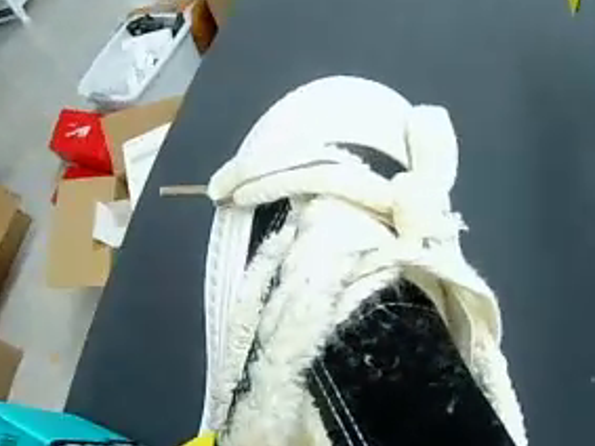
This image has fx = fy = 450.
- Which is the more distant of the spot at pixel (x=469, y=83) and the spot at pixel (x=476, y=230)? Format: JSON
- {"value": "spot at pixel (x=469, y=83)"}
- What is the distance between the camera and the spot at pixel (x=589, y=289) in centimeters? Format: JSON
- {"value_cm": 37.2}
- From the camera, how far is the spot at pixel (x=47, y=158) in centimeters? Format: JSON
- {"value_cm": 165.2}
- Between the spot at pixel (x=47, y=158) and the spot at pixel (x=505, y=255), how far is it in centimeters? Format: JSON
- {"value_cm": 179.1}
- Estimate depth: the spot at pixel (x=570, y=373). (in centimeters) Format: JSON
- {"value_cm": 34.2}
